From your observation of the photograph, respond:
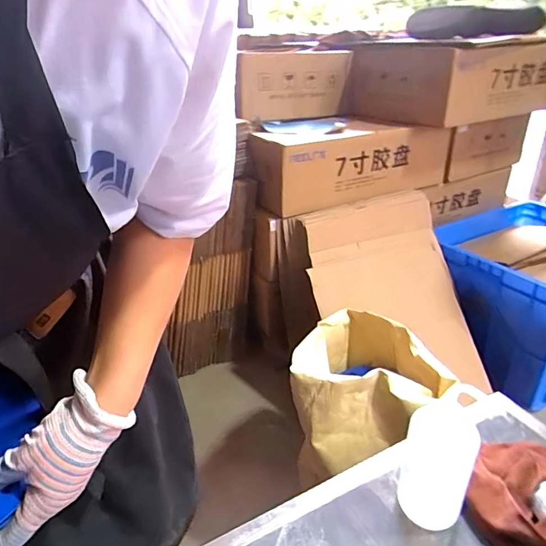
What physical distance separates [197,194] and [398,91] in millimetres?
1123

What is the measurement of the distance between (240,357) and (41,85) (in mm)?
1263

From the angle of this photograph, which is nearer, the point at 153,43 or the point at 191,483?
the point at 153,43

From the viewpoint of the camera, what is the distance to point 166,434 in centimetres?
56.8

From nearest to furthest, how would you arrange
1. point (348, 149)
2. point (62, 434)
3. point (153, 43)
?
point (153, 43) → point (62, 434) → point (348, 149)

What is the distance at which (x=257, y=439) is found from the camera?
1176 millimetres

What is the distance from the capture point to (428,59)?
1206 mm

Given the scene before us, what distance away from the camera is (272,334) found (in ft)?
4.422

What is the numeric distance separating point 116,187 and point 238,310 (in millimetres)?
1106

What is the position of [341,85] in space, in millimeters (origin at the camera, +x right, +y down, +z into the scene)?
(226, -622, 1424)

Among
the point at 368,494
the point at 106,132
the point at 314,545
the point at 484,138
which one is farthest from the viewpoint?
the point at 484,138

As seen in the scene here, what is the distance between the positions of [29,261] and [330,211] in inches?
40.07

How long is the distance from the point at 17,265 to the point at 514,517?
54.9 cm

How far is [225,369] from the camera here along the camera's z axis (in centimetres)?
139.1

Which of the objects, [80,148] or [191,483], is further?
[191,483]

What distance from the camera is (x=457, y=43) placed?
1156 millimetres

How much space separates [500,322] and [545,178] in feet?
4.372

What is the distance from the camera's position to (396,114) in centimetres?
125.8

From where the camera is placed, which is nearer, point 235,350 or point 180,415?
point 180,415

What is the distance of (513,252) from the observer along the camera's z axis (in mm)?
1460

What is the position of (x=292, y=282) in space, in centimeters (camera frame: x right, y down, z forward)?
(5.3, 2.7, 118.9)

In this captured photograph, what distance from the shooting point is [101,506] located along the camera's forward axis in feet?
1.612

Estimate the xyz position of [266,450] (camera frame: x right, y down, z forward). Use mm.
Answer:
(-18, 479, 1152)
